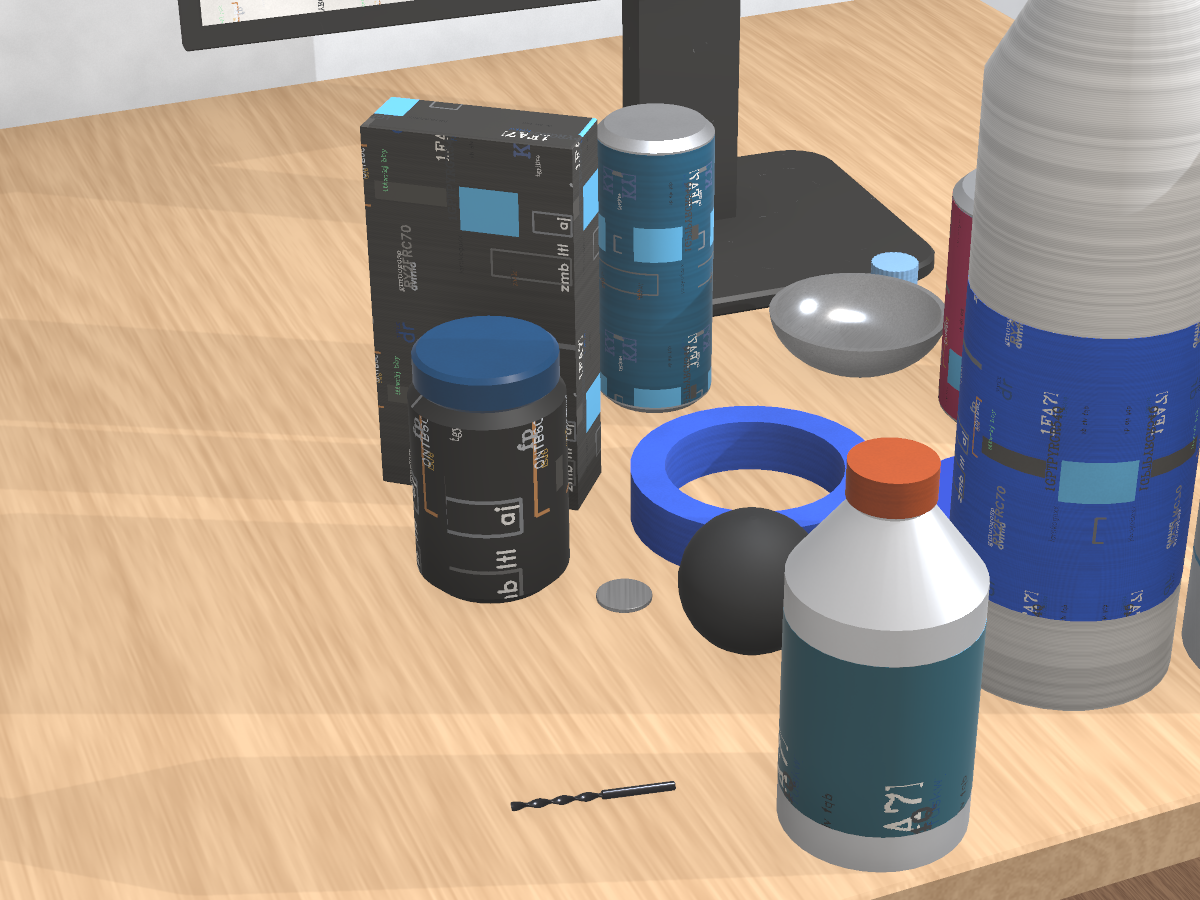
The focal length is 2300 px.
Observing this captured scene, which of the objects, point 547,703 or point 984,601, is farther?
point 547,703

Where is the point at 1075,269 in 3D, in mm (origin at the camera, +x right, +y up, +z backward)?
(159, 60, -769)

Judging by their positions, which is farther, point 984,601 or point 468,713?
point 468,713

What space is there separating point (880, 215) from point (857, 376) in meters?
0.180

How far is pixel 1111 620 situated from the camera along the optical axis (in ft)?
2.744

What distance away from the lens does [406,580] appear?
3.076 ft

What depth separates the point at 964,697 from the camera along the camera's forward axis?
0.754 meters

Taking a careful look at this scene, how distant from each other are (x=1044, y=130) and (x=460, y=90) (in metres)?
0.720

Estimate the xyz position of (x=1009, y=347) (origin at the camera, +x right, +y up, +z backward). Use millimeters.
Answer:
(142, 36, -797)

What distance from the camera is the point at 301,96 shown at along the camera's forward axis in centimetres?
141.8

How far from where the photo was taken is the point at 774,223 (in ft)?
4.000

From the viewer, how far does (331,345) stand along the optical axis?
112.2cm

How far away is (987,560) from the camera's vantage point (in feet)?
2.762

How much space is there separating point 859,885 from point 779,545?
0.143 meters

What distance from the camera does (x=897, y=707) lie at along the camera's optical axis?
0.743m

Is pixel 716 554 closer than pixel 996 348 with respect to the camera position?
No

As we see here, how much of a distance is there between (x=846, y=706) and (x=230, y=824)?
0.222m
